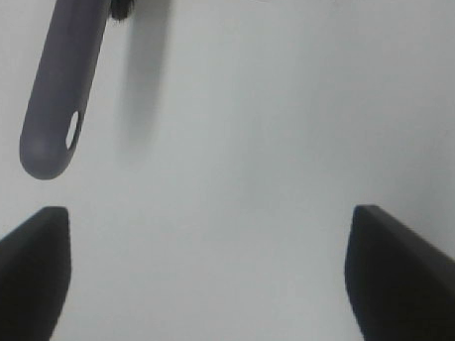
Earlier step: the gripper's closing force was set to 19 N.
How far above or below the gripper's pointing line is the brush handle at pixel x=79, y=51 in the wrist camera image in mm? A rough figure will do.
up: 6
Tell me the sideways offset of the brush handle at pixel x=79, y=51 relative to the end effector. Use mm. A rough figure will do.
left: 68
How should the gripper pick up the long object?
Close the fingers across its narrow sides.
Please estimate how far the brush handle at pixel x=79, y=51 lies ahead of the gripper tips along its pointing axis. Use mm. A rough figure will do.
169
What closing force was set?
19 N
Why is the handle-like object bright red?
It isn't red; it's dark grey.
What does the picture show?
A plain pale grey surface with a dark, rounded handle-like object at the upper left and two dark gripper fingers at the bottom corners.
